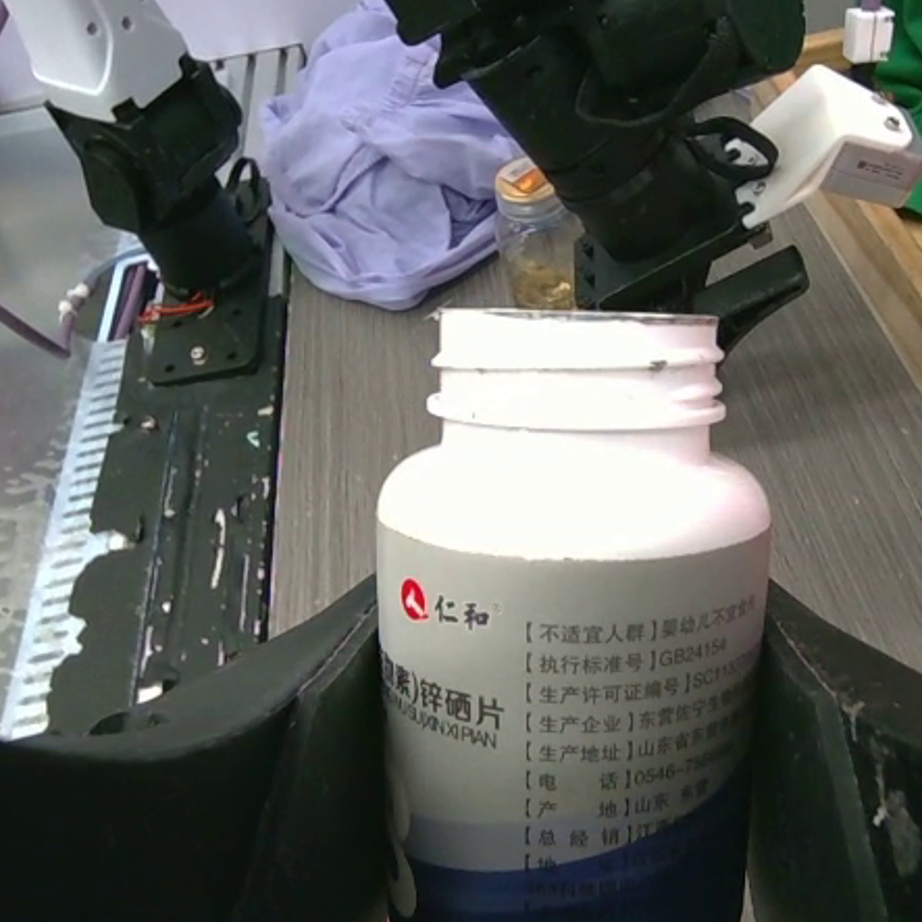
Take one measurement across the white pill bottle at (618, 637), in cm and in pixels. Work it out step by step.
Real span ≈ 4.6 cm
Edges: (381, 637), (760, 637)
Span in pixels = 760 − 381 = 379 px
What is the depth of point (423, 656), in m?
0.093
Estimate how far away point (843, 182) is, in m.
0.325
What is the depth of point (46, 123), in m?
0.718
